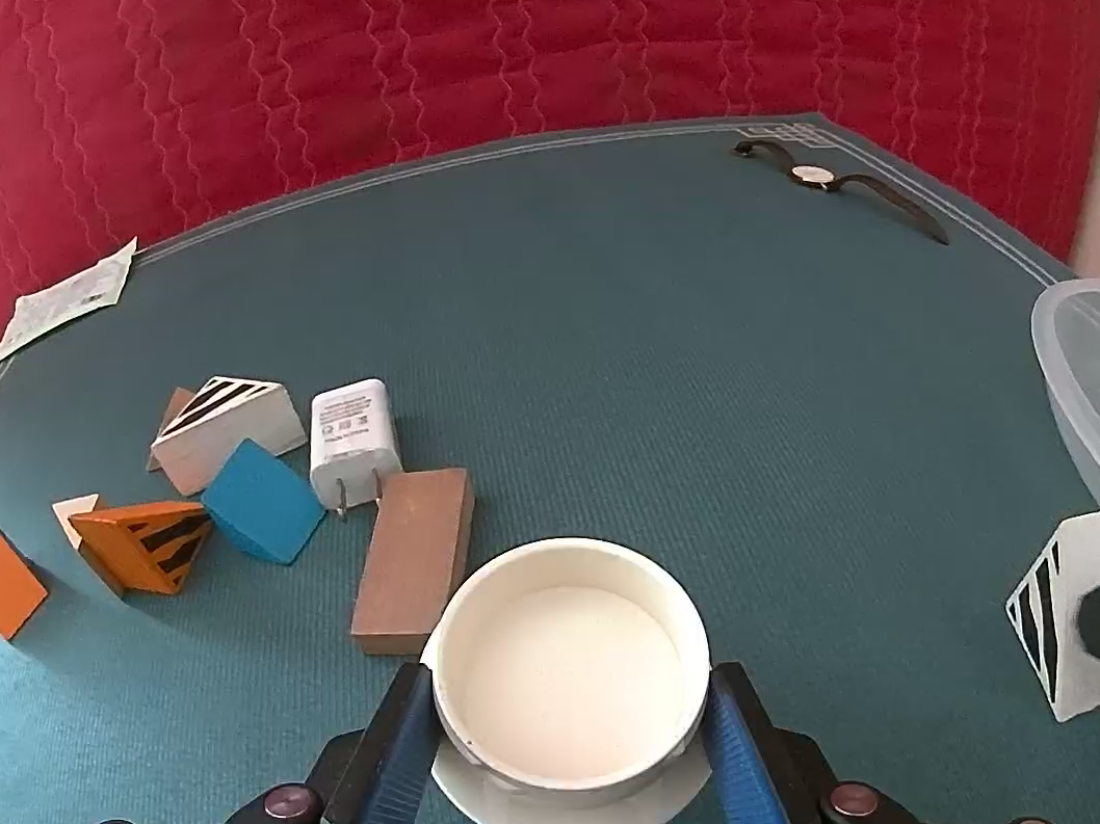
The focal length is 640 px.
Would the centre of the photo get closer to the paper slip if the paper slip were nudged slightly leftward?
No
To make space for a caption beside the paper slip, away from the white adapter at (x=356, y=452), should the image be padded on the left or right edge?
Left
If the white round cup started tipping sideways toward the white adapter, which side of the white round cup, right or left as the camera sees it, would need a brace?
Left
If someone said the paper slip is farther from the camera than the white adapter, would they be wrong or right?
Right
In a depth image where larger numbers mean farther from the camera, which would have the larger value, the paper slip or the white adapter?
The paper slip
